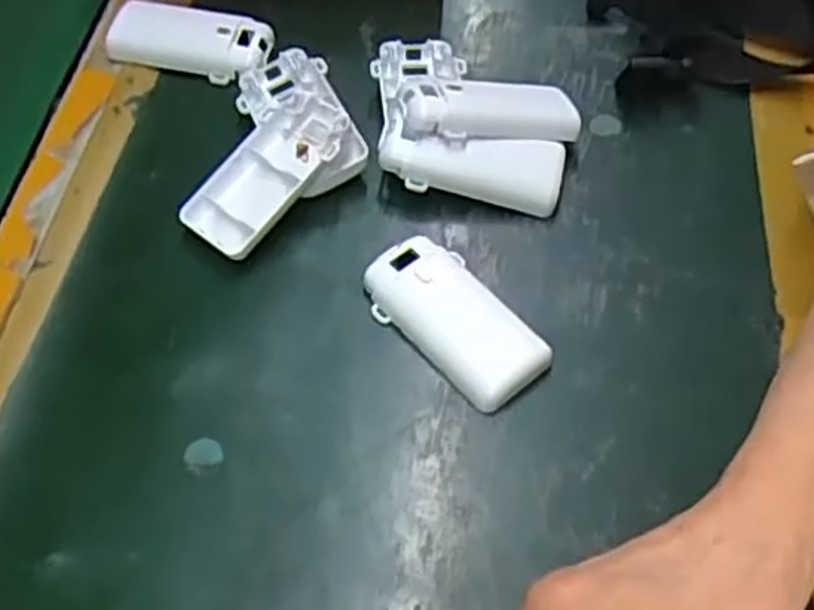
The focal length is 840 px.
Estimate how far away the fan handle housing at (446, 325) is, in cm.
39.1
